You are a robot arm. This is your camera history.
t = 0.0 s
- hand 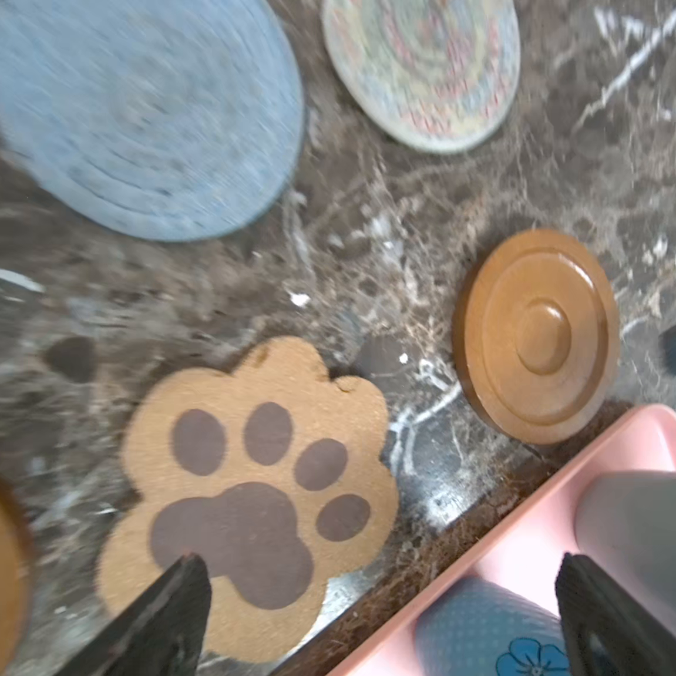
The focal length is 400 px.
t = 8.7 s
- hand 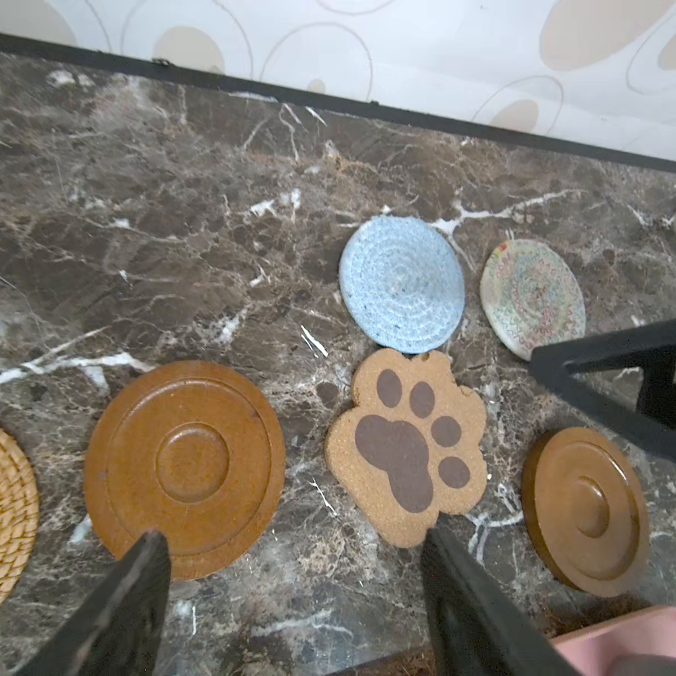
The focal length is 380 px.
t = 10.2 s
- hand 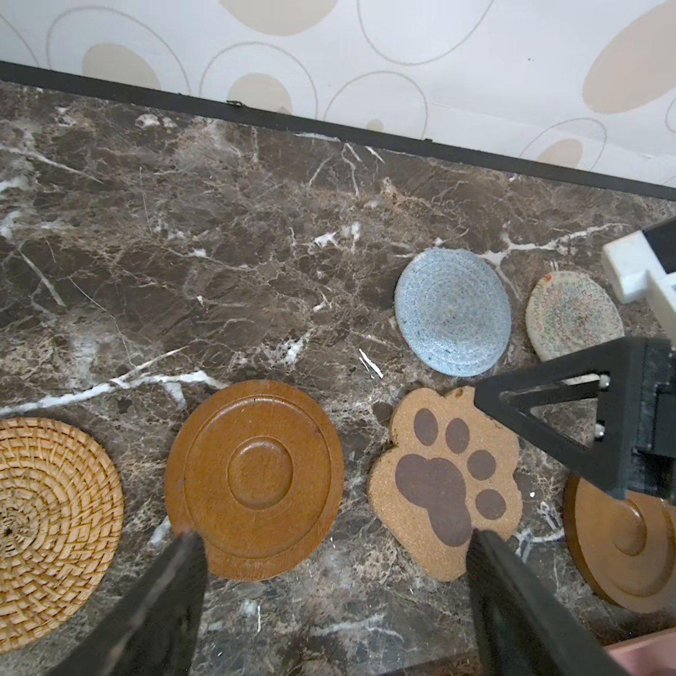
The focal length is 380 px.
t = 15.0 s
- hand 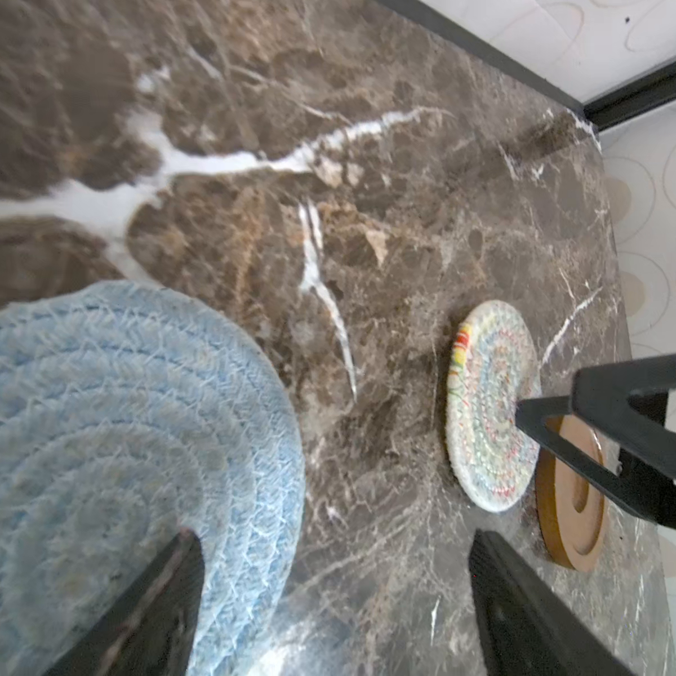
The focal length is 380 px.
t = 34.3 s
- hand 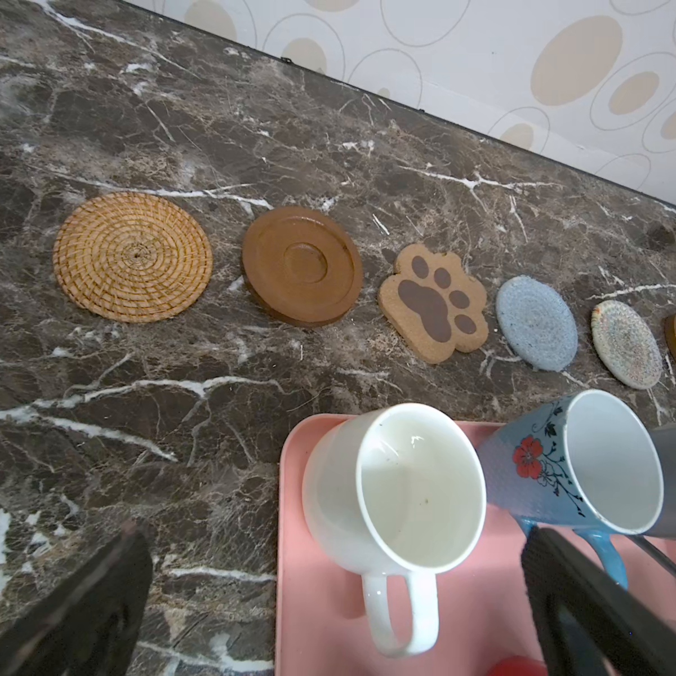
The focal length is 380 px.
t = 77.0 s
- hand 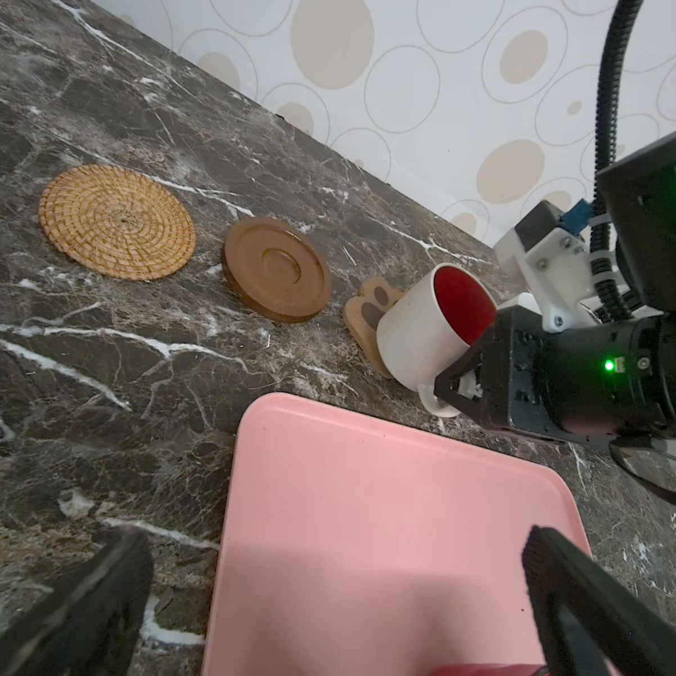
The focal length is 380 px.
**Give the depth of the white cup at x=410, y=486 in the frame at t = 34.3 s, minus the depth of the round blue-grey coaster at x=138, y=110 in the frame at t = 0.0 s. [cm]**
14 centimeters

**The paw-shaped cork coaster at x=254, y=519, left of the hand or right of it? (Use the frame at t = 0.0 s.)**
Left

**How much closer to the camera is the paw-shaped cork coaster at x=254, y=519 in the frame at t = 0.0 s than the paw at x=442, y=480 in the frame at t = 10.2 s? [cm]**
11 centimeters

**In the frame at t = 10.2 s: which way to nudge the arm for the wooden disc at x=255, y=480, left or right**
Left

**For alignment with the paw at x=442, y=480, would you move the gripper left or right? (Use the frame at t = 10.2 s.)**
Right

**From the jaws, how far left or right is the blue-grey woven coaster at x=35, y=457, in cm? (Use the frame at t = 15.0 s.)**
Left by 6 centimeters

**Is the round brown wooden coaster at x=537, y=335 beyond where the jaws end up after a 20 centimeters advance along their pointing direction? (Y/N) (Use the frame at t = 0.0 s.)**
N

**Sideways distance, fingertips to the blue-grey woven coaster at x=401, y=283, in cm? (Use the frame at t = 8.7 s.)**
Right by 8 centimeters

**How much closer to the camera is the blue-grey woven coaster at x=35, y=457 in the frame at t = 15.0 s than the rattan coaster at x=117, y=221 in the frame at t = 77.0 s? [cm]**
22 centimeters

